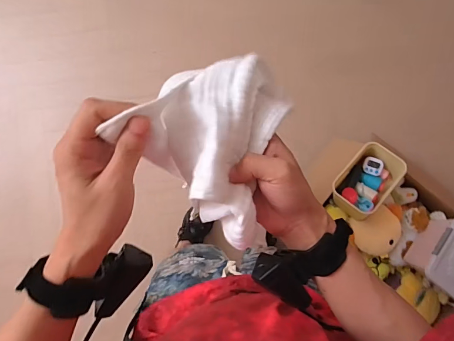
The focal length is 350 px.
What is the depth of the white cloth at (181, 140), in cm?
31.4
